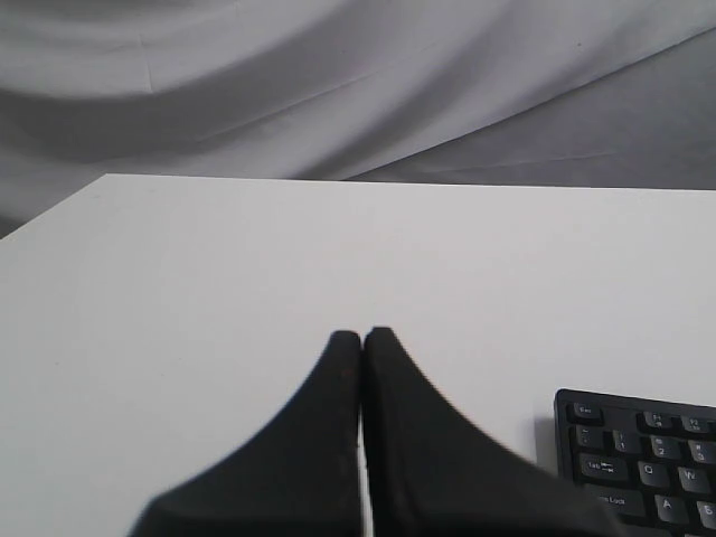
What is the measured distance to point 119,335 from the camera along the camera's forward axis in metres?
0.445

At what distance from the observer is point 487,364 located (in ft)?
1.272

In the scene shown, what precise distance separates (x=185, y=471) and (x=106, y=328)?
6.85 inches

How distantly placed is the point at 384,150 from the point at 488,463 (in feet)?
3.684

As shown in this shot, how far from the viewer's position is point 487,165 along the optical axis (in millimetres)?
1162

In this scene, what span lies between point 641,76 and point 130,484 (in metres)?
1.042

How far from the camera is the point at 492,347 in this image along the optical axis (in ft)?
1.318

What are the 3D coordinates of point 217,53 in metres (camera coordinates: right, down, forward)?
(-0.266, -0.366, 1.064)

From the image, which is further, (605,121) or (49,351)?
(605,121)

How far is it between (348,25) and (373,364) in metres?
1.024

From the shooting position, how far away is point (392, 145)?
1.158 meters

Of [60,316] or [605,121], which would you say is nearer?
[60,316]

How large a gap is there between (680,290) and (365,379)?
43.3 centimetres

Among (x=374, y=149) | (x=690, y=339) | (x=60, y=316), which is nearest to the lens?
(x=690, y=339)

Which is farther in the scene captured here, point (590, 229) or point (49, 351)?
point (590, 229)

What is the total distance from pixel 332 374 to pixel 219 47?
1075mm

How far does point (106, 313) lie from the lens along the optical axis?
0.471 m

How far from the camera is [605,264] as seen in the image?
48.1 centimetres

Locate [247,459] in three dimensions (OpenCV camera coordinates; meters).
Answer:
(-0.013, 0.026, 0.068)

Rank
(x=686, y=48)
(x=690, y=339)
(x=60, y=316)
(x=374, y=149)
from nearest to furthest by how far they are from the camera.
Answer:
1. (x=690, y=339)
2. (x=60, y=316)
3. (x=686, y=48)
4. (x=374, y=149)

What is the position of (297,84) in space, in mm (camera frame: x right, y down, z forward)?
(-117, -317, 1098)

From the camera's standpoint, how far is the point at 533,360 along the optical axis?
1.274 ft

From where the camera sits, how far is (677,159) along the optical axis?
106.6cm
